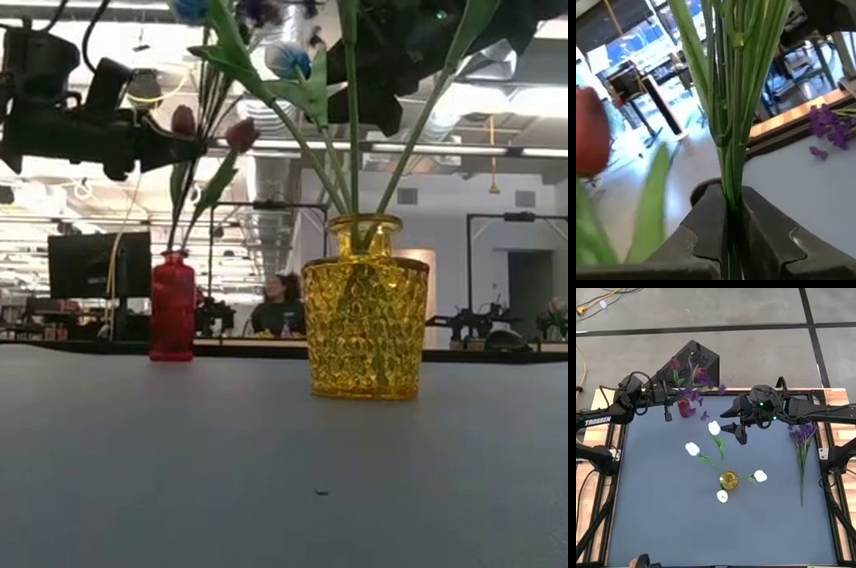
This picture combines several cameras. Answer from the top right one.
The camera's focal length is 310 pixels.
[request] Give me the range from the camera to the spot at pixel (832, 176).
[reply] 51.3cm.
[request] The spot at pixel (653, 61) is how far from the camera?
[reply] 464.0cm.
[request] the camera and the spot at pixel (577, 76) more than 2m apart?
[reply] Yes.
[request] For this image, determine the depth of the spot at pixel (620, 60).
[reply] 463.7cm.
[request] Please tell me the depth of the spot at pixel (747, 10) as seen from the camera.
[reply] 8.5cm.
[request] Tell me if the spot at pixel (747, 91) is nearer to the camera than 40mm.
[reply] No.
